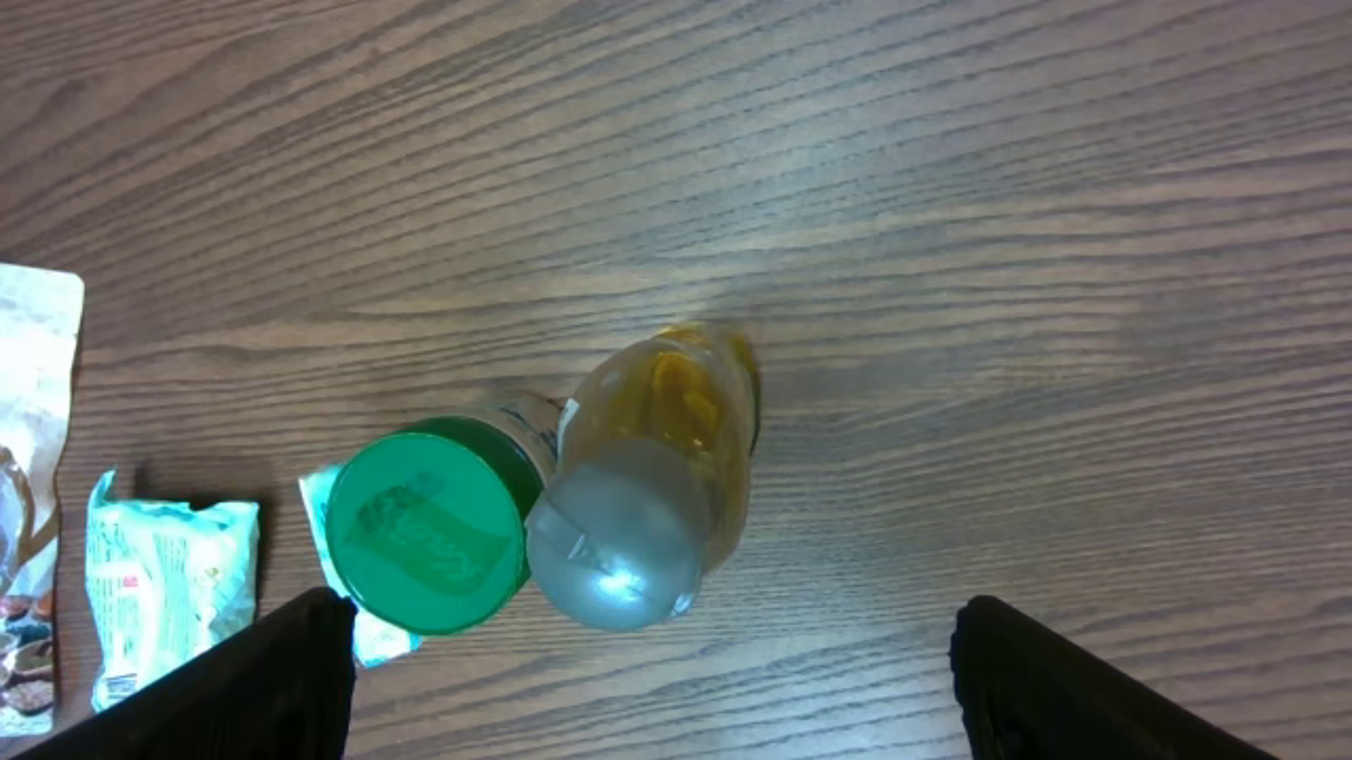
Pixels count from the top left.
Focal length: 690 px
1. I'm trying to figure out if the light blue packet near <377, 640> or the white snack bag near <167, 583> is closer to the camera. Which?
the light blue packet
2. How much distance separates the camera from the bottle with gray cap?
11.6 centimetres
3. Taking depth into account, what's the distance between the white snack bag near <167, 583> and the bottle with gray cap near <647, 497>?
28.6 centimetres
